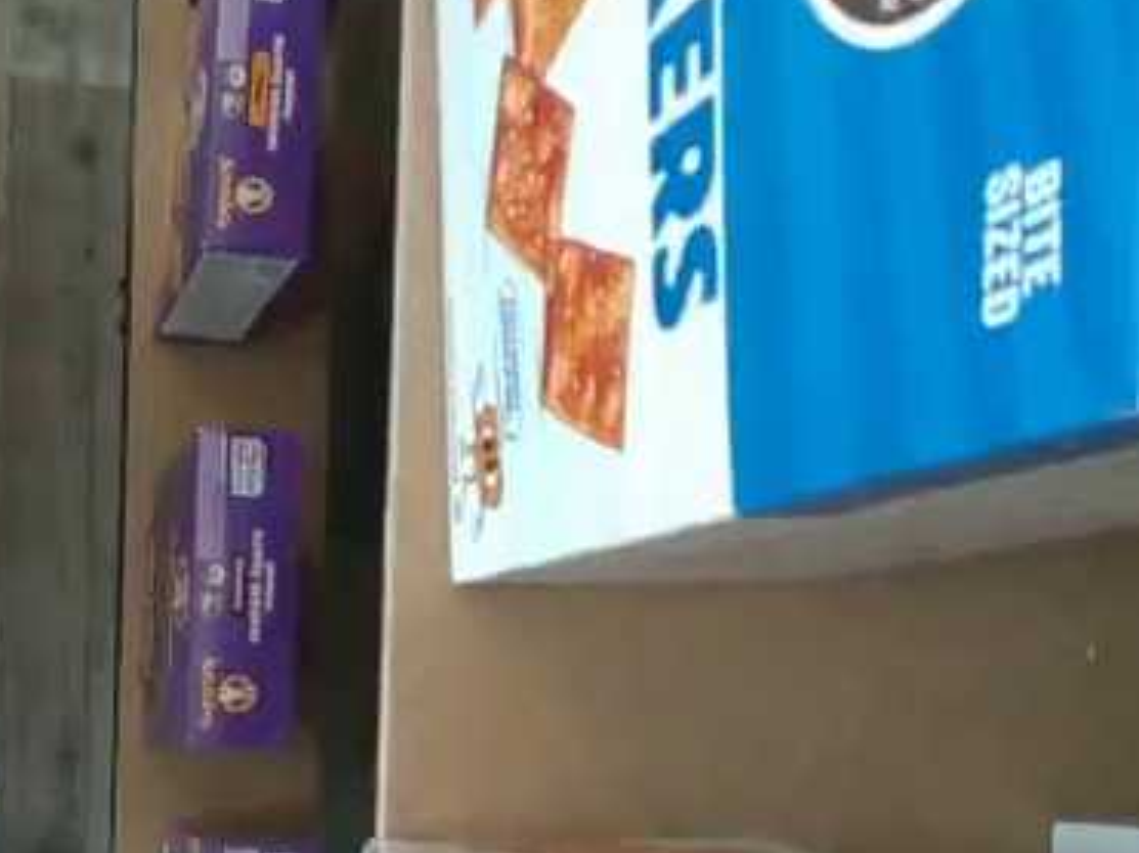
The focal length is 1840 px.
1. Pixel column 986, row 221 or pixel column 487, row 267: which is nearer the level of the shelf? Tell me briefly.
It's pixel column 487, row 267.
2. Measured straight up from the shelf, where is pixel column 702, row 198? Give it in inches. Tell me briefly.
It's 5 in up.
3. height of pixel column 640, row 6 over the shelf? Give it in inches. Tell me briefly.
Its height is 4 in.
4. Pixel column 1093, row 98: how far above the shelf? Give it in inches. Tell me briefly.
Its height is 8 in.
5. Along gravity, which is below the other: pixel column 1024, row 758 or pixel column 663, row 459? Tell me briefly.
Pixel column 1024, row 758 is lower.
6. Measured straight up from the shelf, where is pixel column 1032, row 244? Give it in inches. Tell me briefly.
Its height is 8 in.
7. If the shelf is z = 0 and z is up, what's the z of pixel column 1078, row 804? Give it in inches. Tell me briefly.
Its height is 0 in.
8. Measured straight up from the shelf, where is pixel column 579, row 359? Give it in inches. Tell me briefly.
Its height is 3 in.
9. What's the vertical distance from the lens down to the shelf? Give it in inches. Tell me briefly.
The camera is at 13 in.
